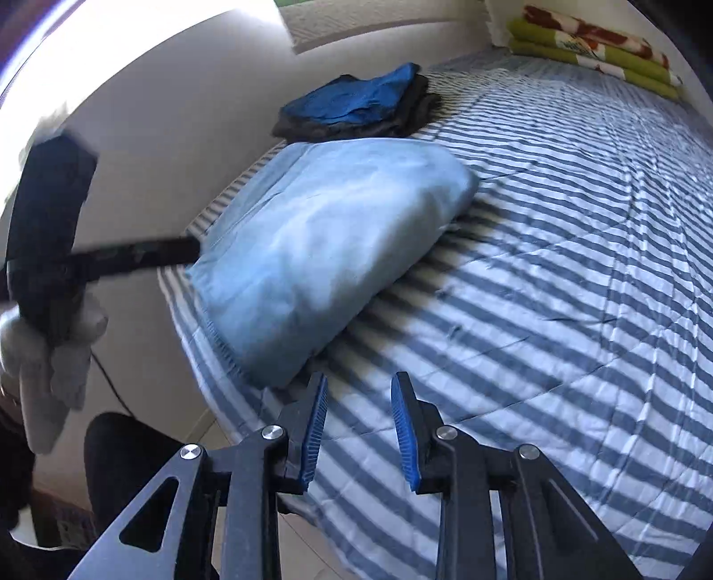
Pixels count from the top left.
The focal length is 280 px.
Input: How far from the camera would you say the spot at pixel 307,267 is?
[A] 18 centimeters
[B] 36 centimeters
Output: A
Input: Is the spot at pixel 436,309 in front of the spot at pixel 221,492, as seen from the camera?
[A] No
[B] Yes
Output: A
Input: What's the depth to the spot at pixel 506,120?
[A] 45 centimeters
[B] 19 centimeters
[C] 29 centimeters
[D] 13 centimeters
Output: C
